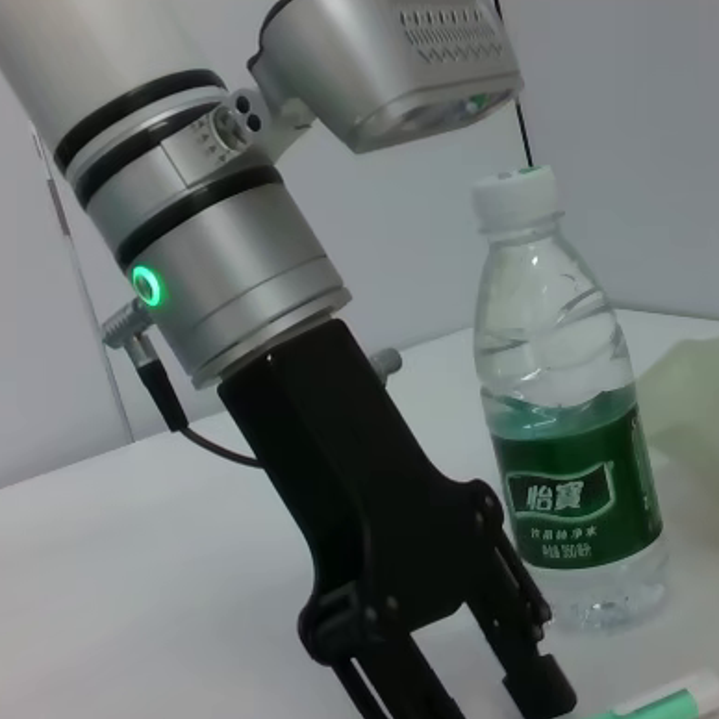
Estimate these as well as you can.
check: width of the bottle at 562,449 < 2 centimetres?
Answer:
no
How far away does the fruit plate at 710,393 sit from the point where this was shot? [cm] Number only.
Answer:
56.1
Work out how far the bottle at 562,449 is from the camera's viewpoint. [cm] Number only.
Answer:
41.6
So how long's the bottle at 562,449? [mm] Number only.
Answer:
176
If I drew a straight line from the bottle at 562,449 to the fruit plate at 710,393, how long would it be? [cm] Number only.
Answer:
17.0
